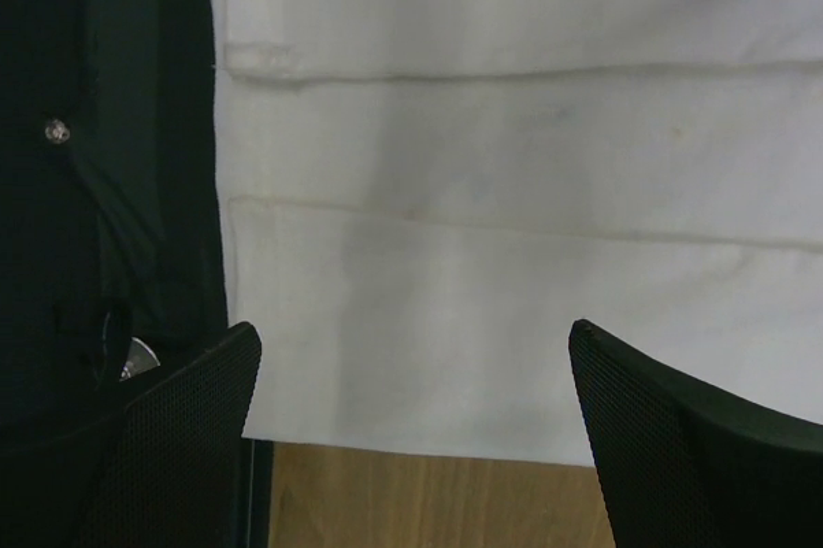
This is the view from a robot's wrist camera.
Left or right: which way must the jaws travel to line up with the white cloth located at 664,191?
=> right
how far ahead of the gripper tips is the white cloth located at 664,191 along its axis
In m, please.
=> approx. 0.064 meters
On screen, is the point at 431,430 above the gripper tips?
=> no
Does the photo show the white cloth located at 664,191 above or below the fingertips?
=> above
